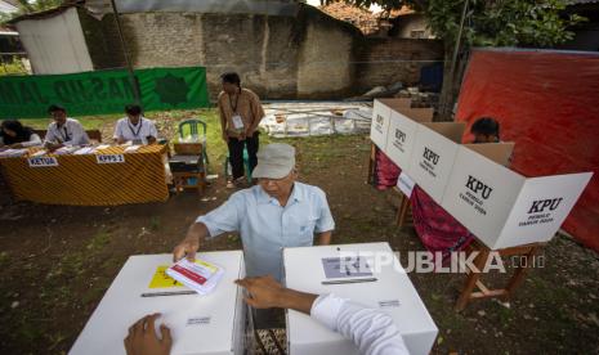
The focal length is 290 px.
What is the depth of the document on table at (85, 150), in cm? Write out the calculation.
Opposite edges: (74, 152), (95, 149)
Real size: about 37.2 cm
Size in the image = sqrt((95 - 74)^2 + (152 - 149)^2) = 21 px
Depth = focal length * real size / size in the image = 290 * 37.2 / 21 = 513.7 cm
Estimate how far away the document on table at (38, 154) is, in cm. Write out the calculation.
Opposite edges: (29, 156), (46, 152)
Real size: about 30.1 cm
Size in the image = sqrt((46 - 29)^2 + (156 - 152)^2) = 17 px
Depth = focal length * real size / size in the image = 290 * 30.1 / 17 = 513.5 cm
